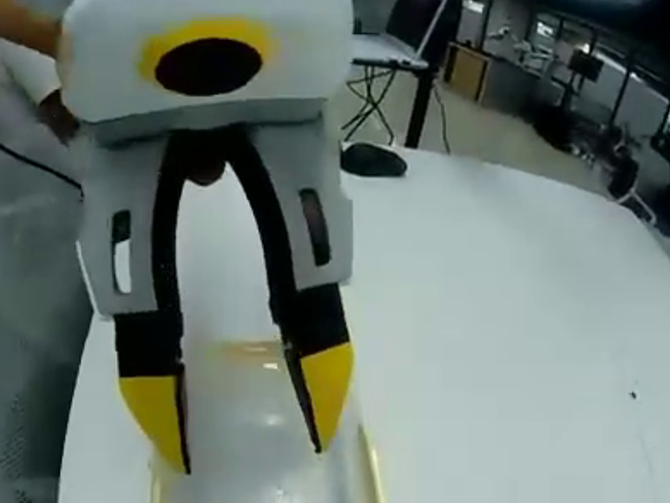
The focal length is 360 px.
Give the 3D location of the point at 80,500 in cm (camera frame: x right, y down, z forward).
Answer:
(-17.3, 16.4, 15.8)

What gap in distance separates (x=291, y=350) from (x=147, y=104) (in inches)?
3.82

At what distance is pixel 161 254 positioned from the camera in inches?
4.65

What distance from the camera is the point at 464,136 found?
2.899m

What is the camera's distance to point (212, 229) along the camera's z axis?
388 millimetres

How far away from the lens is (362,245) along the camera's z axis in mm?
404

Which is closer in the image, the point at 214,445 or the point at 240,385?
the point at 214,445

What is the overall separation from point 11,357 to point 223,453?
206 millimetres

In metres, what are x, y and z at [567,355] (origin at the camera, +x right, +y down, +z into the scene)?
(0.267, 0.097, 0.337)

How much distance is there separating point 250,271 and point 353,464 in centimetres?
20.4

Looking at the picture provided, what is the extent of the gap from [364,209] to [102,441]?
0.383 metres

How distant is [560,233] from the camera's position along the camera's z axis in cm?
54.1

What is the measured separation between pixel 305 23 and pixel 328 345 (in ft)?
0.348

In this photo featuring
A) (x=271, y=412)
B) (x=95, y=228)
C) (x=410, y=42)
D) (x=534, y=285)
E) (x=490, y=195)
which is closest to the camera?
(x=95, y=228)

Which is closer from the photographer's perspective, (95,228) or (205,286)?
(95,228)

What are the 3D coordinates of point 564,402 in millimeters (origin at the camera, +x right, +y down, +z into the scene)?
(239, 131, 291)

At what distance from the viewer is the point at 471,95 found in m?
3.960

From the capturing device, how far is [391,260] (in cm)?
39.2

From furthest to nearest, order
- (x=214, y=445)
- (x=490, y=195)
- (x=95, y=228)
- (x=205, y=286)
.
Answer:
(x=490, y=195)
(x=205, y=286)
(x=214, y=445)
(x=95, y=228)

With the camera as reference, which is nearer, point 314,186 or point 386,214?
point 314,186

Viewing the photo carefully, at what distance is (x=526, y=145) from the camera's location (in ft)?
10.770

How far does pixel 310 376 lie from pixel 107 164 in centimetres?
10.6

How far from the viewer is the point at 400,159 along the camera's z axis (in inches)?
21.37
